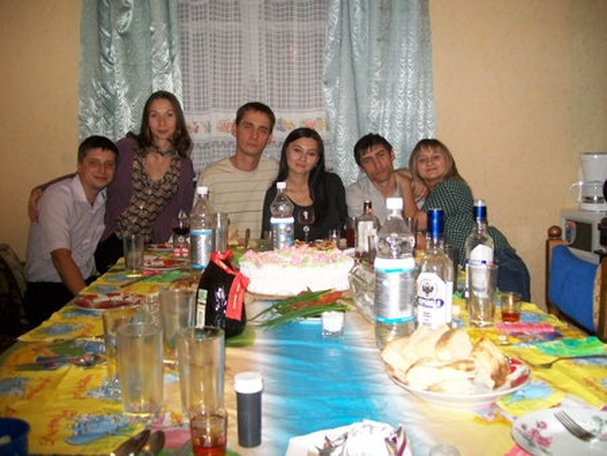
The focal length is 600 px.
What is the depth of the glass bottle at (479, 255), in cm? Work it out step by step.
Opposite edges: (481, 199), (466, 298)
Actual span ≈ 27.4 cm
Span in pixels = sqrt((481 - 466)^2 + (298 - 199)^2) = 100 px
Distance from the camera = focal length * actual span / span in pixels = 600 * 27.4 / 100 = 164.4 cm
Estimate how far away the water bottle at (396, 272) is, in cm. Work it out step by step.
Opposite edges: (392, 196), (395, 338)
Actual span ≈ 30.1 cm
Span in pixels = sqrt((395 - 392)^2 + (338 - 196)^2) = 142 px
Distance from the camera = focal length * actual span / span in pixels = 600 * 30.1 / 142 = 127.2 cm
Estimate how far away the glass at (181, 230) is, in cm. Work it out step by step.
Opposite edges: (181, 210), (179, 257)
Actual span ≈ 20.0 cm
Span in pixels = sqrt((181 - 179)^2 + (257 - 210)^2) = 47 px
Distance from the camera = focal length * actual span / span in pixels = 600 * 20.0 / 47 = 255.3 cm
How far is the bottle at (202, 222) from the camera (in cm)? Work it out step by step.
Opposite edges: (201, 186), (201, 269)
Actual span ≈ 29.4 cm
Span in pixels = 269 - 186 = 83 px
Distance from the camera = focal length * actual span / span in pixels = 600 * 29.4 / 83 = 212.5 cm
